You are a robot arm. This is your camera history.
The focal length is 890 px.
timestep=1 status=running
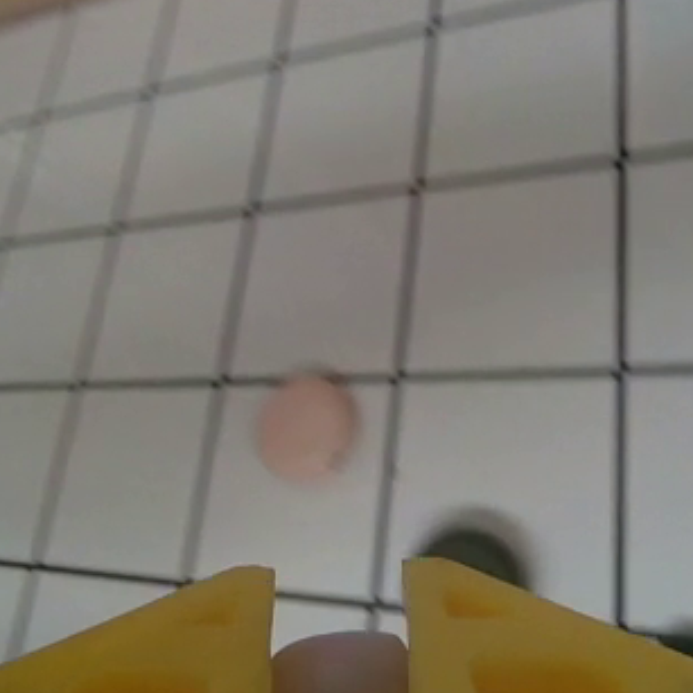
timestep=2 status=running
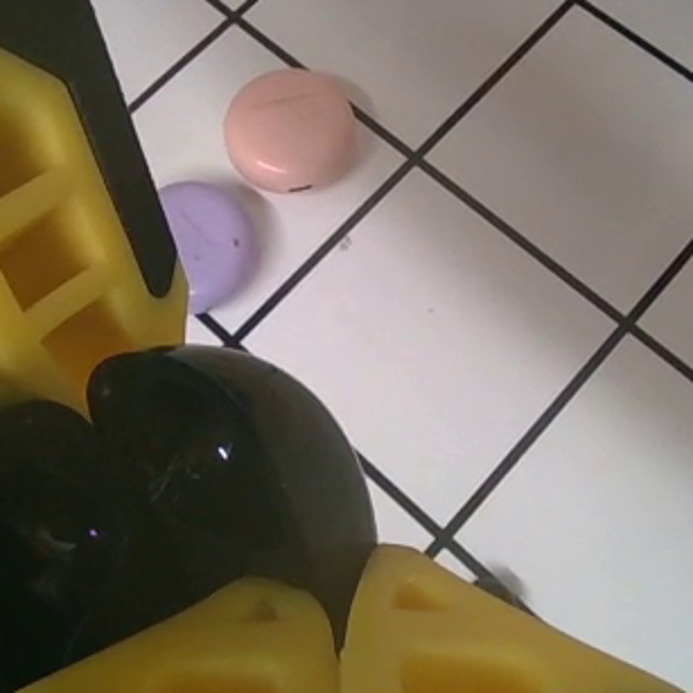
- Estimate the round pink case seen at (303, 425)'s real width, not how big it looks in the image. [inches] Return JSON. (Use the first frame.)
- {"result_in": 1.9}
